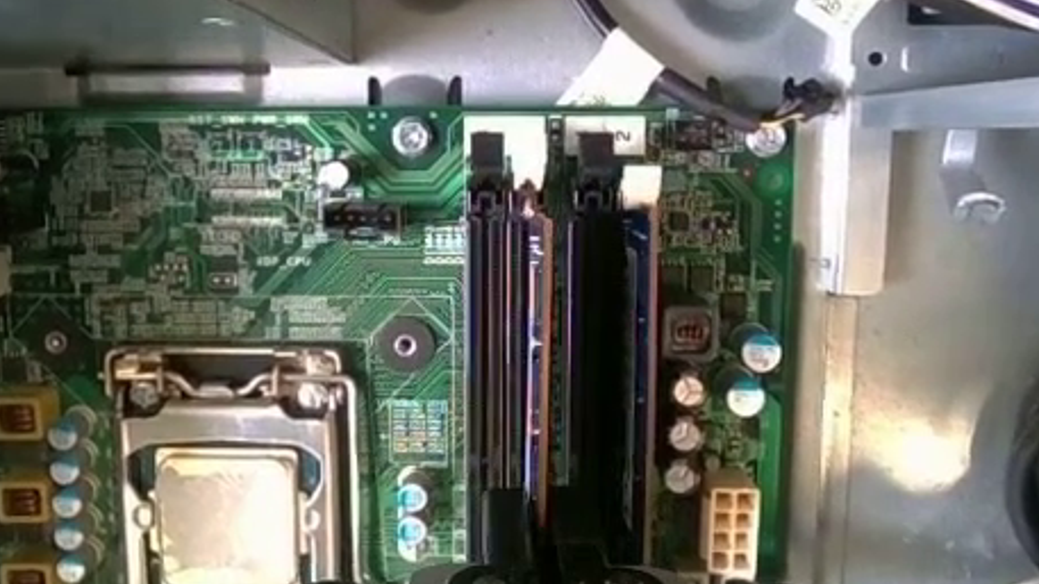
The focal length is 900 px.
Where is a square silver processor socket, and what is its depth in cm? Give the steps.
Position in the image: (226, 503)
Edges: (155, 522), (301, 522)
Span in the image = 301 - 155 = 146 px
Real span ≈ 3.1 cm
Depth = focal length × real span / span in the image = 900 × 3.1 / 146 = 19.1 cm
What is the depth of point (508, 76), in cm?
19.2
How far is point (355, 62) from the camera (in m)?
0.192
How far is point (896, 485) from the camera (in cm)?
21.0
